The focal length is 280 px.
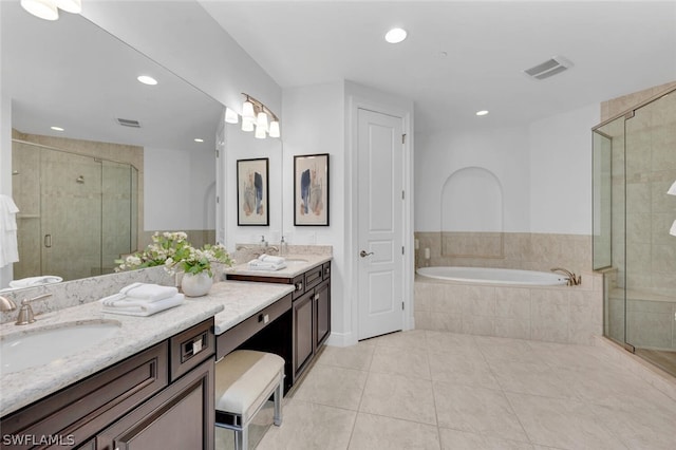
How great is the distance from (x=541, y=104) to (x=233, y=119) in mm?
3560

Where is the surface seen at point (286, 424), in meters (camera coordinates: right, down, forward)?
(-0.31, 1.22, 1.74)

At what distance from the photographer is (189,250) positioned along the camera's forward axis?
1.53 meters

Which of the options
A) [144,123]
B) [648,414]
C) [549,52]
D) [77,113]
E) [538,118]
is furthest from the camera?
[538,118]

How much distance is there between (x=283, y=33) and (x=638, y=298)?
153 inches

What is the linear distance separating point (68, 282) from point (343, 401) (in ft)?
5.63

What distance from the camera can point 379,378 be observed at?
2.26 m

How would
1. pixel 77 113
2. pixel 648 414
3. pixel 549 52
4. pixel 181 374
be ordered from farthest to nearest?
pixel 549 52
pixel 648 414
pixel 77 113
pixel 181 374

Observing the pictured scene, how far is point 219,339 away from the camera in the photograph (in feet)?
4.10

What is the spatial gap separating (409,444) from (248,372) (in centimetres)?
99

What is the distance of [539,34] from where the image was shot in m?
2.14

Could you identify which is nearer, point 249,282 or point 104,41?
point 104,41

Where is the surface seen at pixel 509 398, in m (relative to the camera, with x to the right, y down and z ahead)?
(1.21, 1.23, 2.00)

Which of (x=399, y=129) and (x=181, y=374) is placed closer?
(x=181, y=374)

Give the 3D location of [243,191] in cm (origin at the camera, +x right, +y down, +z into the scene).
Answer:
(-81, -29, 243)

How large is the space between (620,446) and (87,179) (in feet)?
9.96

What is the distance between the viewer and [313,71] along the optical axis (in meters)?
2.69

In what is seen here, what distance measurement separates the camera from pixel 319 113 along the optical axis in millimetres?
2906

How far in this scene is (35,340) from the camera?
92cm

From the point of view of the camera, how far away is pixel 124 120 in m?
1.42

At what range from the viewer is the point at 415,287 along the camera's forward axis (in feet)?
11.0

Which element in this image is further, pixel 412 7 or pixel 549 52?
pixel 549 52

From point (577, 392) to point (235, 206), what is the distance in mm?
2935
